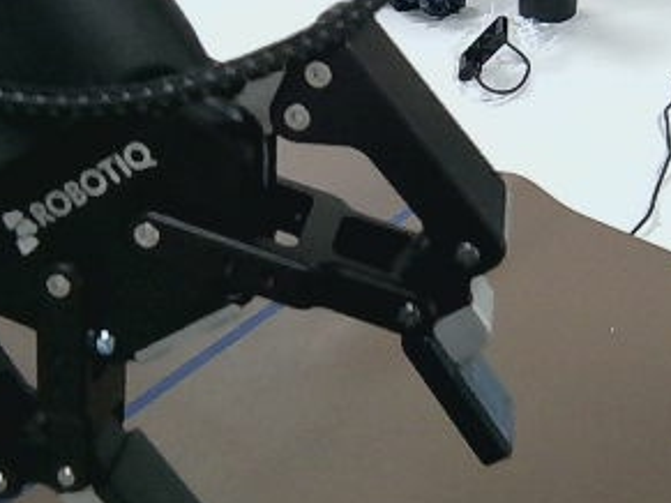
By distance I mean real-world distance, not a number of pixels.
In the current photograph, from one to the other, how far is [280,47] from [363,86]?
0.02 metres

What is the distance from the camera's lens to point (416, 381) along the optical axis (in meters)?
0.68

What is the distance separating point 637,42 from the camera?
1216 millimetres

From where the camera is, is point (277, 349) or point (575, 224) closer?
point (277, 349)

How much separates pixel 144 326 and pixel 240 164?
4.8 cm

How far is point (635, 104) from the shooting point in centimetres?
110.9

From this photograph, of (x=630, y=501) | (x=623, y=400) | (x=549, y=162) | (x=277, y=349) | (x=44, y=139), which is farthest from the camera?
(x=549, y=162)

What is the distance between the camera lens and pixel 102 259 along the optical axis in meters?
0.25

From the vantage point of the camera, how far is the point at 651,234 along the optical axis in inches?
37.11

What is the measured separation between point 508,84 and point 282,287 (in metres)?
0.96

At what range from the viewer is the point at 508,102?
1137mm

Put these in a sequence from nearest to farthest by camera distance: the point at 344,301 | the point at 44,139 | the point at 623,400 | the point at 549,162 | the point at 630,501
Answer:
1. the point at 44,139
2. the point at 344,301
3. the point at 630,501
4. the point at 623,400
5. the point at 549,162

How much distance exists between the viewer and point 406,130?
0.788 feet

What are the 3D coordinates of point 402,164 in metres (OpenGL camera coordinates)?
(0.015, 0.020, -0.245)

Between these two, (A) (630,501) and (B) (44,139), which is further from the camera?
(A) (630,501)

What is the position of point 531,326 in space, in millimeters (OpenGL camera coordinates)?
(130, -49, -708)

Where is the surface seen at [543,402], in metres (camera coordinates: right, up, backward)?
(0.126, -0.092, -0.653)

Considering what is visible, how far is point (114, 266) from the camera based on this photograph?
24.6 centimetres

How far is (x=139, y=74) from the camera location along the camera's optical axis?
8.90 inches

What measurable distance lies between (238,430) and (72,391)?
0.40m

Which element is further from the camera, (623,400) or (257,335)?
(257,335)

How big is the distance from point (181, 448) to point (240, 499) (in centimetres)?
5.7

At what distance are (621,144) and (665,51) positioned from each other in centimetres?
19.7
